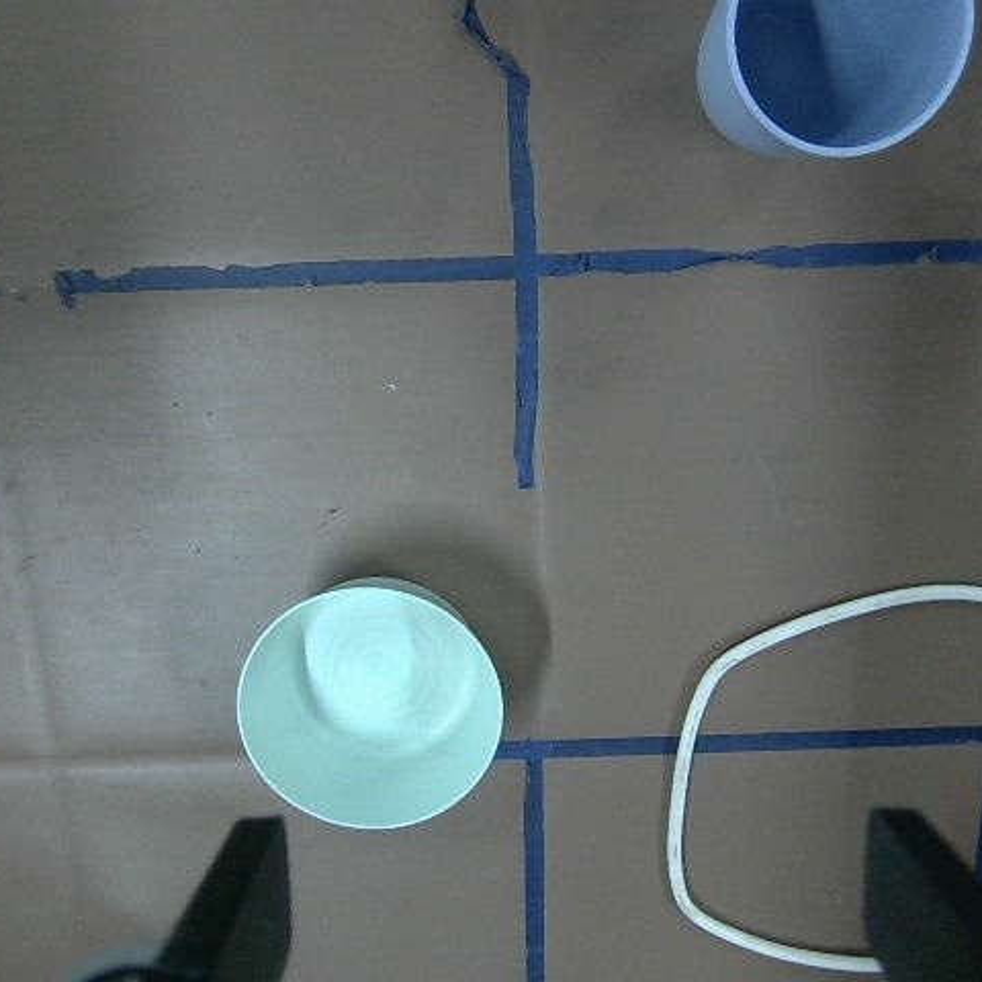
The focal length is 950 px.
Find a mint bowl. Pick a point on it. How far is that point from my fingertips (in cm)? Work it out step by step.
Where the fingertips would meet: at (573, 839), depth ≈ 16.0 cm
Mint bowl: at (369, 702), depth ≈ 47.0 cm
Forward = object depth − fingertip depth = 47.0 − 16.0 = 31.0 cm
Right of the fingertips ≈ -8.0 cm
Down from the fingertips ≈ 4.8 cm
Straight-line distance = √(forward² + right² + down²) = √(31.0² + (-8.0)² + 4.8²) = 32.4 cm
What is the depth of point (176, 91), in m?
0.396
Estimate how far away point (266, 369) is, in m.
0.428
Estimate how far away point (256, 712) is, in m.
0.431
